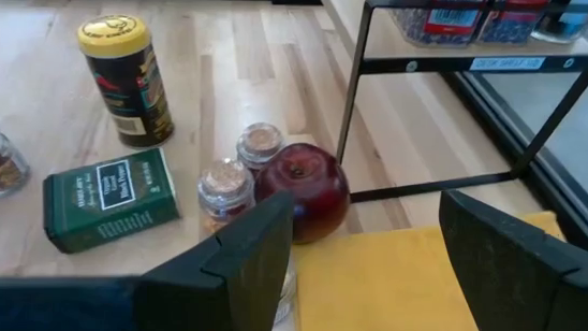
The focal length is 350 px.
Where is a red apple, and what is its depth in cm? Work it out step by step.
Position in the image: (304, 170)
Edges: (275, 157), (338, 226)
Span in pixels = √((338 - 275)² + (226 - 157)²) = 93 px
Physical span ≈ 6.7 cm
Depth = focal length × physical span / span in pixels = 350 × 6.7 / 93 = 25.2 cm
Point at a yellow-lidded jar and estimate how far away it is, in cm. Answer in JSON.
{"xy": [115, 43], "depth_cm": 25.2}
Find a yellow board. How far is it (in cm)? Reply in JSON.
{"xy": [382, 298], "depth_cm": 25.0}
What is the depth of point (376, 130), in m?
0.386
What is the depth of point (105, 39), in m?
0.251
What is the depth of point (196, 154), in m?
0.327
